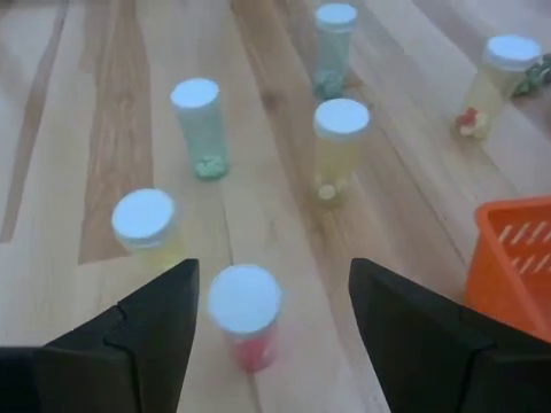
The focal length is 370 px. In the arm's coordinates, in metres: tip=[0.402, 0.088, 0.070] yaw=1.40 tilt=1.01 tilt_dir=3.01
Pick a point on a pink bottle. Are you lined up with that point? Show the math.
Pink bottle: at (245, 316)
Going straight down, the gripper lands at: (275, 304)
Gap right in the image ≈ -0.011 m
Gap up in the image ≈ -0.004 m
Image right, in the arm's axes = (cos(yaw), sin(yaw)) = (cos(1.40), sin(1.40)) = (0.170, 0.985)
Image up, in the arm's axes = (-sin(yaw), cos(yaw)) = (-0.985, 0.170)
Move = gap right * image right + gap up * image up = -0.011 * (0.170, 0.985) + (-0.004) * (-0.985, 0.170) = (0.002, -0.012) m
Goal = tip + move = (0.402, 0.088) + (0.002, -0.012) = (0.404, 0.076) m
Length of the move = sqrt(0.002^2 + (-0.012)^2) = 0.012 m
Lined up (within 0.02 m)? 0.012 < 0.02, so yes
